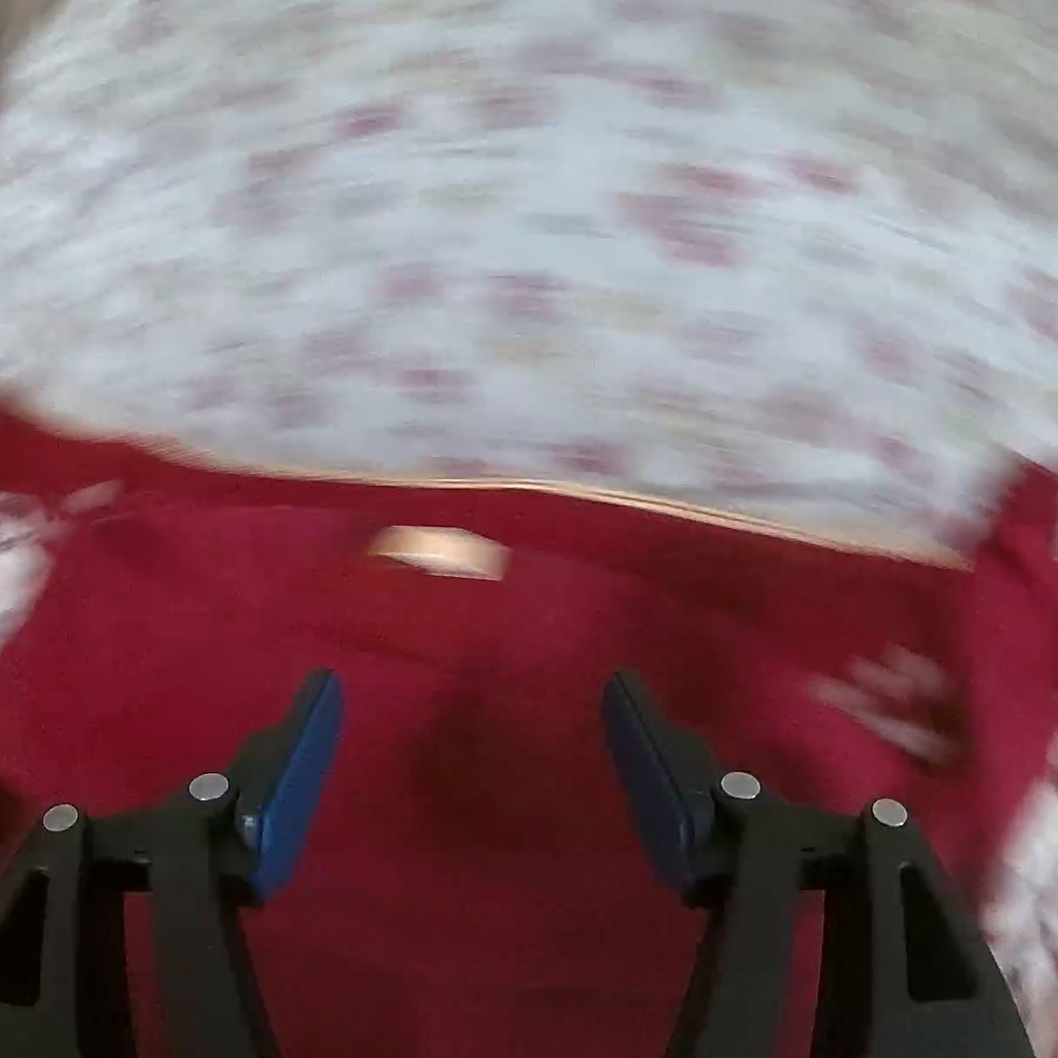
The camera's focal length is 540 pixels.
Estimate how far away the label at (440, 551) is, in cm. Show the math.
Actual size ~ 7.0 cm
Edges: (371, 544), (509, 558)
Apparent size = sqrt((509 - 371)**2 + (558 - 544)**2) = 139 px
Distance from the camera = focal length * actual size / apparent size = 540 * 7.0 / 139 = 27.2 cm
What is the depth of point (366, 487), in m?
0.325
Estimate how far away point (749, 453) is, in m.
0.244
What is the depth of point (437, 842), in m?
0.162
